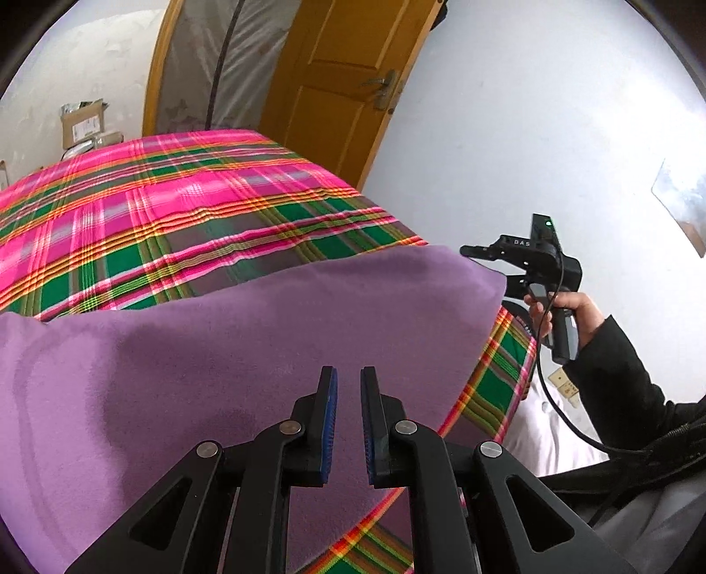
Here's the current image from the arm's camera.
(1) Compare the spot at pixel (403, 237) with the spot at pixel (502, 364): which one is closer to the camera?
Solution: The spot at pixel (502, 364)
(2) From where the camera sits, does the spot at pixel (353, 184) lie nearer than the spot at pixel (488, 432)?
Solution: No
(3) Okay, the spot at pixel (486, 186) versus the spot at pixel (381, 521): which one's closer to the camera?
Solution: The spot at pixel (381, 521)
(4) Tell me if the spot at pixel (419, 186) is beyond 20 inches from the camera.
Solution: Yes
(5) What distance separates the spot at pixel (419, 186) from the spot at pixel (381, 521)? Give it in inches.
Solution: ~48.8 inches
